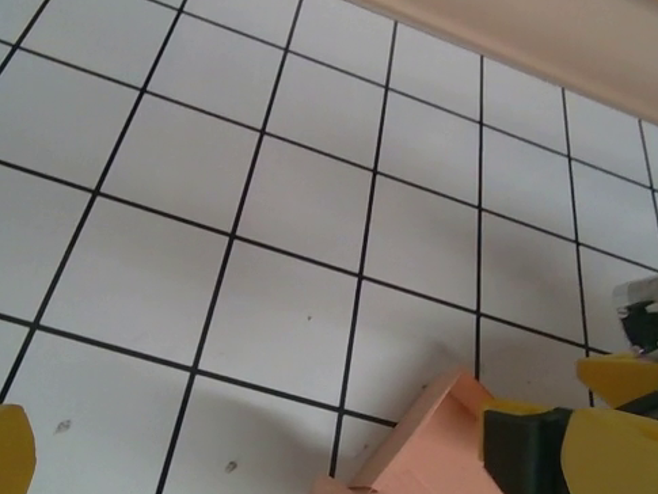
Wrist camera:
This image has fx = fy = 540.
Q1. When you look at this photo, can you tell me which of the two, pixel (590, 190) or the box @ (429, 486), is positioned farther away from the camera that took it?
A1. Pixel (590, 190).

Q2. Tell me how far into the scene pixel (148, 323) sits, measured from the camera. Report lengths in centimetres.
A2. 33.5cm.

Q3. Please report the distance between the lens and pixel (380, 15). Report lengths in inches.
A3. 21.6in.

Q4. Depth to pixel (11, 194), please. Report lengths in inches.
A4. 13.3in.

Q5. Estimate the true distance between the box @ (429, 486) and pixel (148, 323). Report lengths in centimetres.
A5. 20.9cm.

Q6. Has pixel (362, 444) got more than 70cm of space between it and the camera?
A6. Nope.

